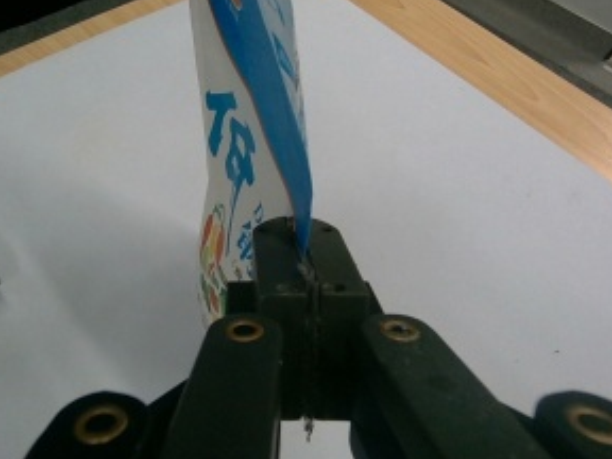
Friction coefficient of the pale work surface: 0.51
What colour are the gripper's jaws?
Black
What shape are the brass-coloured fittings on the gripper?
Round, like rings
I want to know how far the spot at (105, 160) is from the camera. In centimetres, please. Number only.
27.7
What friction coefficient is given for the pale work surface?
The work surface's friction coefficient is given as 0.51.
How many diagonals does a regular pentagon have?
A regular pentagon has five diagonals.
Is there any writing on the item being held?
Yes, there is
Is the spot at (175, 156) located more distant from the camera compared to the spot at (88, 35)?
Nope.
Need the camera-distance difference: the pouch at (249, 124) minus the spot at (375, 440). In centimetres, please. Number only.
4.0
